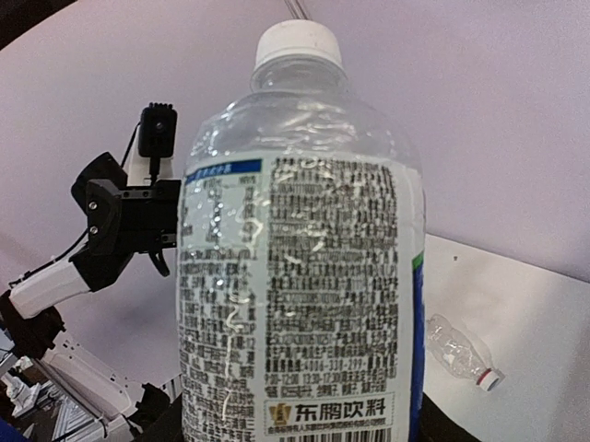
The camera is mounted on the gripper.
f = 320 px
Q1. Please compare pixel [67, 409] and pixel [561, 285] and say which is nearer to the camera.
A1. Pixel [561, 285]

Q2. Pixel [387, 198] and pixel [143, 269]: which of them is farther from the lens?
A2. Pixel [143, 269]

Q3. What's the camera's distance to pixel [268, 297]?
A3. 0.055 m

